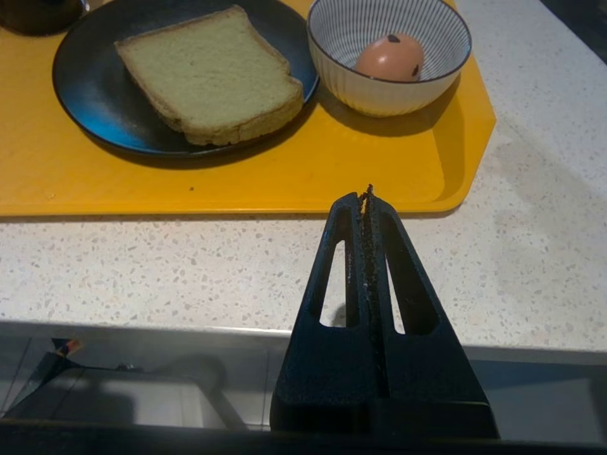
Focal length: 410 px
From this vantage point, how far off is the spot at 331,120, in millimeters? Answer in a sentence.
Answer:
Measured from the camera, the spot at 331,120 is 324 mm away.
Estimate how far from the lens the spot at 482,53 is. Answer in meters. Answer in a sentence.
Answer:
The depth of the spot at 482,53 is 0.379 m.
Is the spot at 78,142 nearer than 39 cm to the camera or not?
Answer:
yes
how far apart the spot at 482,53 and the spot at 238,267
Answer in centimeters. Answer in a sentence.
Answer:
The Euclidean distance from the spot at 482,53 to the spot at 238,267 measures 30.9 cm.
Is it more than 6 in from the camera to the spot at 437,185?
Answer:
yes
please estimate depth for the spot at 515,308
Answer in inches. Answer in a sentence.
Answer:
The distance between the lens and the spot at 515,308 is 10.0 in.
